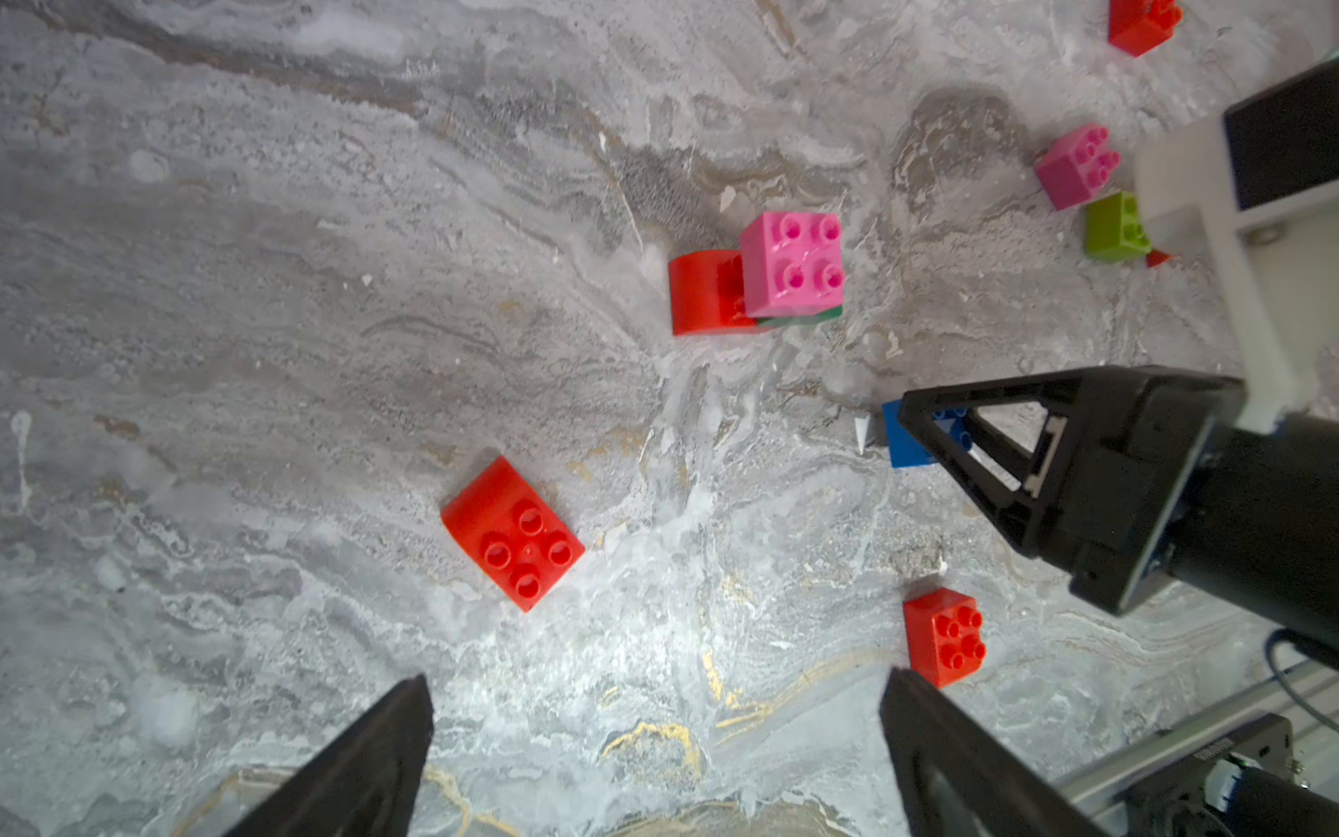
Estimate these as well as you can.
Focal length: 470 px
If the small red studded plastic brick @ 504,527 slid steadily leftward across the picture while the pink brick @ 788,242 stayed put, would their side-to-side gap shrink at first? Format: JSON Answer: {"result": "no"}
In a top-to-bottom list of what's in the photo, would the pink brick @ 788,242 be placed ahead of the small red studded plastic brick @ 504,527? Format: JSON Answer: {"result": "yes"}
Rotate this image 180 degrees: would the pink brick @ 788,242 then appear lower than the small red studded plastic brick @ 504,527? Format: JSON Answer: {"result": "yes"}
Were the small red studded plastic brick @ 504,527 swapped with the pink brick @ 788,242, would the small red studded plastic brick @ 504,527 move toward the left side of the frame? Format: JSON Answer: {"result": "no"}
